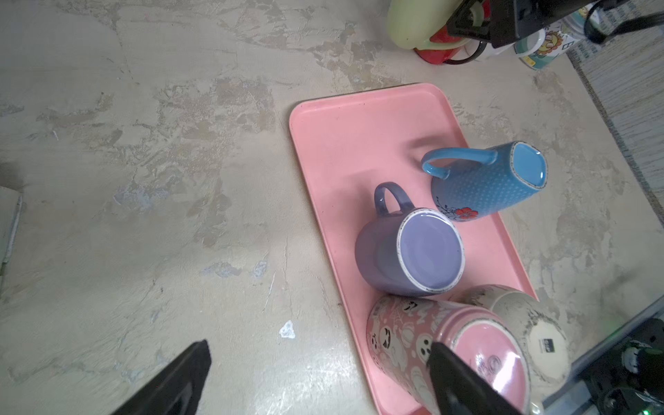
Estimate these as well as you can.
| width of the blue mug at (496,176) (centimetres) | 7.7 |
